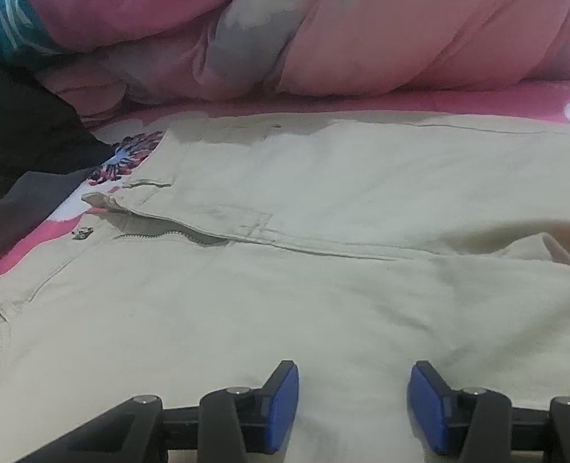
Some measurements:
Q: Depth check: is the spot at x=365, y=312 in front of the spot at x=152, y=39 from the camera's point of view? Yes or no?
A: Yes.
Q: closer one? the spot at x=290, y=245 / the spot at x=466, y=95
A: That's the spot at x=290, y=245.
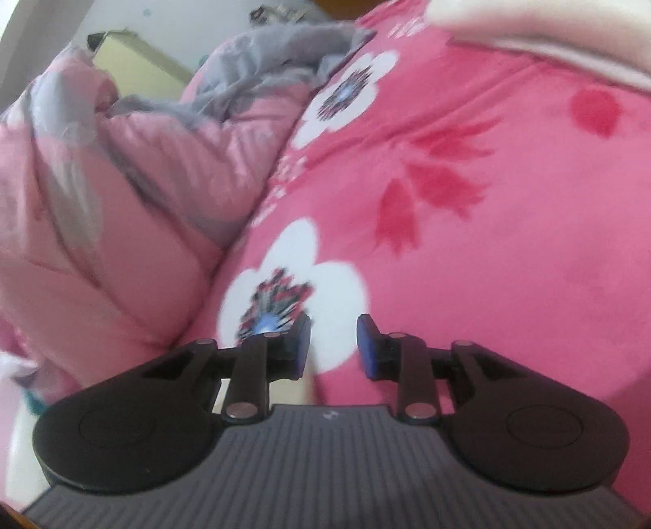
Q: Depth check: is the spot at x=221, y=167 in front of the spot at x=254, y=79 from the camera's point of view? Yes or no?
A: Yes.
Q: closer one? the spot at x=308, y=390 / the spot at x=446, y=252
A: That's the spot at x=446, y=252.
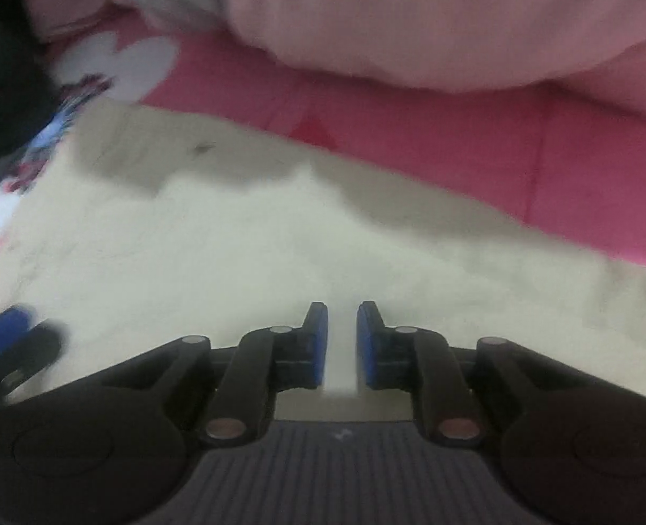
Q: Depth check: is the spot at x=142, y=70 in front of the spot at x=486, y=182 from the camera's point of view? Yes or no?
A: No.
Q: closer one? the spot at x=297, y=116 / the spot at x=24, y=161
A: That's the spot at x=297, y=116.
